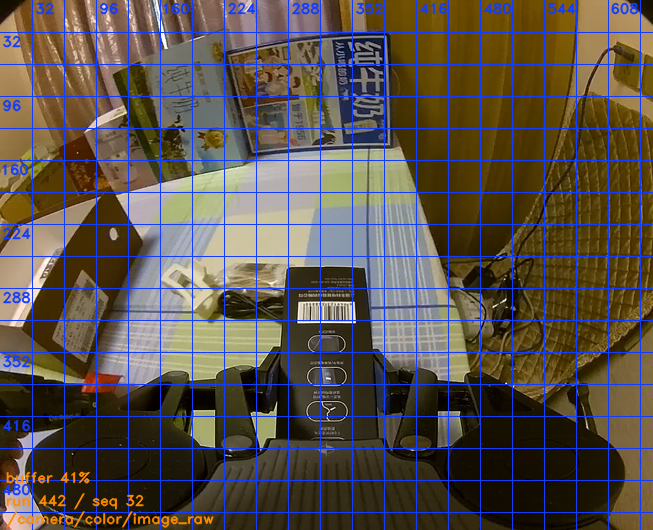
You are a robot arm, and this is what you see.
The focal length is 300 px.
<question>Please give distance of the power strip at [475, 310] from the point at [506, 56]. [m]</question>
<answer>0.578 meters</answer>
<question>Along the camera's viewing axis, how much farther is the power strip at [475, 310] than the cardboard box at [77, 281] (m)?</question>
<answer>0.321 meters</answer>
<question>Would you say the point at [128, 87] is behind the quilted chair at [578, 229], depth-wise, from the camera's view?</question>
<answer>No</answer>
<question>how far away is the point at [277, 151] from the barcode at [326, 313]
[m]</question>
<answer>0.520 meters</answer>
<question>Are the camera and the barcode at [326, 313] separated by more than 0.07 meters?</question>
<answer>Yes</answer>
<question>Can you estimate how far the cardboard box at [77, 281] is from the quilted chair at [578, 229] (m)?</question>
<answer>0.880 meters</answer>
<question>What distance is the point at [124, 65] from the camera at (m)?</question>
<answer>0.995 meters</answer>
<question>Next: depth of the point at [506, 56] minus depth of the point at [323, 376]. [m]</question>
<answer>0.316 meters</answer>
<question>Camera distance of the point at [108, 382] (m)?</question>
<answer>0.247 meters</answer>
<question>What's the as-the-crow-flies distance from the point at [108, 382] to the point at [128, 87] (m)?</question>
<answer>0.502 meters</answer>
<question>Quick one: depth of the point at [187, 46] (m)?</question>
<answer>0.350 meters</answer>
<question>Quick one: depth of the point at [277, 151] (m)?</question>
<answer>0.565 meters</answer>
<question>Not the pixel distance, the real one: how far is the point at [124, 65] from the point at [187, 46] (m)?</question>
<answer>1.249 meters</answer>
